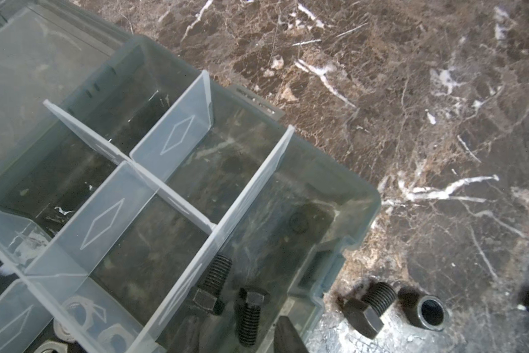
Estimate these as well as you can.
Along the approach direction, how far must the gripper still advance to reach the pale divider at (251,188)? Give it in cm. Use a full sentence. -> To be level with the pale divider at (251,188), the gripper must still advance 5.4 cm.
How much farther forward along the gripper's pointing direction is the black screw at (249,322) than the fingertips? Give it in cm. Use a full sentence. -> Only counting the approach direction, the black screw at (249,322) is forward of the fingertip plane by 3.1 cm.
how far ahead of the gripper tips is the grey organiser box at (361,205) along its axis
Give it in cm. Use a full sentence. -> Depth-wise, along the approach, the grey organiser box at (361,205) lies in front of the fingers by 6.0 cm.
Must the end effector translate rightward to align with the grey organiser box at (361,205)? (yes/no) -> Yes.
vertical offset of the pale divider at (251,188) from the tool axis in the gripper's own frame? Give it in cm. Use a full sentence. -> In the gripper's frame, the vertical correction needed to align with the pale divider at (251,188) is 3.6 cm up.
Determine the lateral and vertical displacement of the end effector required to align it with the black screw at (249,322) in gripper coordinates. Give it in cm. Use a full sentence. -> In the end effector's frame, pointing the fingers straight at the black screw at (249,322) calls for a shift of 0.8 cm to the right and 3.9 cm down.
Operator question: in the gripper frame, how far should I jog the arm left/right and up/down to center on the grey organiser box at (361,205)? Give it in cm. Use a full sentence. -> The in-plane displacement from the gripper axis to the grey organiser box at (361,205) amounts to 7.7 cm to the right and 2.3 cm up.
